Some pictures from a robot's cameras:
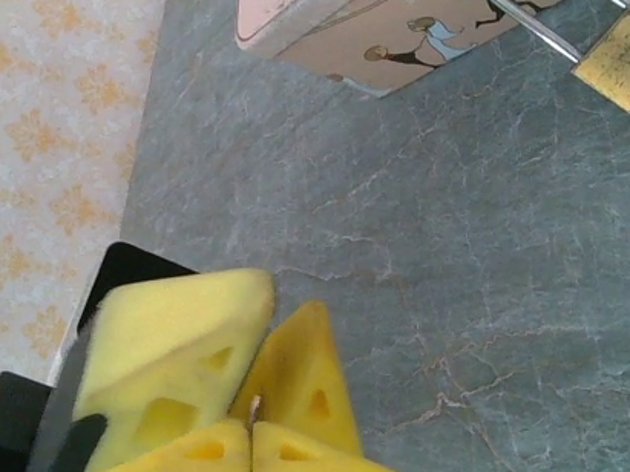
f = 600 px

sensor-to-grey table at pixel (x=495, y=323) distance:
24.6 centimetres
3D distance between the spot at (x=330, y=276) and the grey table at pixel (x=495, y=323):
10.7 centimetres
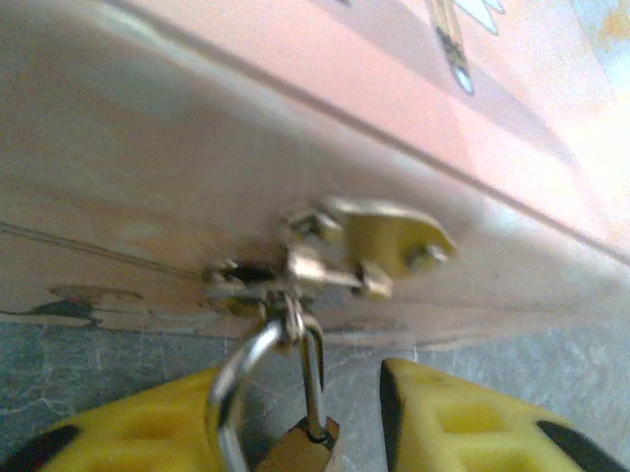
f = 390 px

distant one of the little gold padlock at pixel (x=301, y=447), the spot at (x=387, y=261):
the little gold padlock at pixel (x=301, y=447)
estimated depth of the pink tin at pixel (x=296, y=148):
2.8 centimetres
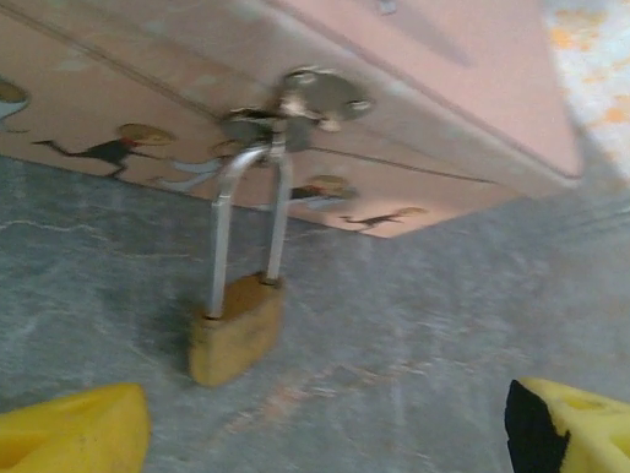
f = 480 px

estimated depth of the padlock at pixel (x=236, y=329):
13.3 centimetres
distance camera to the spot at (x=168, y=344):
14.1 centimetres
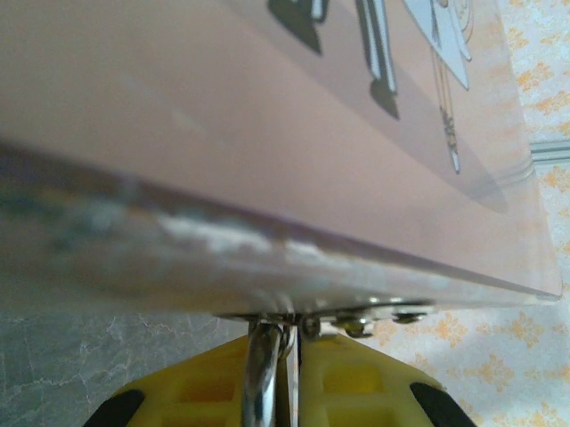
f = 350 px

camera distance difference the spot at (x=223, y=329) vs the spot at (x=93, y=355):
15.2 centimetres
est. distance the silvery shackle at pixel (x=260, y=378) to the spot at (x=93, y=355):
13.1 centimetres
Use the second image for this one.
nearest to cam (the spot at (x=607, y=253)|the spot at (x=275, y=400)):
the spot at (x=607, y=253)
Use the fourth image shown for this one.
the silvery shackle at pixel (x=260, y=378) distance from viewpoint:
6.5 centimetres
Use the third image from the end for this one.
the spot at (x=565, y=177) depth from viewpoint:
5.9 centimetres
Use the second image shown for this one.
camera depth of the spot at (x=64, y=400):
8.1 centimetres
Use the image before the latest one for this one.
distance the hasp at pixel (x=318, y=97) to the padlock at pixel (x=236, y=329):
6.8 centimetres
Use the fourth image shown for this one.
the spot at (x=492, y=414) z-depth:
57.8 centimetres
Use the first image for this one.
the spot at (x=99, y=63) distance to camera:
67.1 centimetres
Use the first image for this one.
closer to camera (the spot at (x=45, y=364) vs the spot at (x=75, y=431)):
the spot at (x=75, y=431)
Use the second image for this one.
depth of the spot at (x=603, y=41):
32.7 centimetres
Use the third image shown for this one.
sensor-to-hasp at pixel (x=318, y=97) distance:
9.7 centimetres
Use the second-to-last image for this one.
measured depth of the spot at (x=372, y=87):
9.8 centimetres
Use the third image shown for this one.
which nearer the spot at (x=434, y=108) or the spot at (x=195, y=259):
the spot at (x=434, y=108)
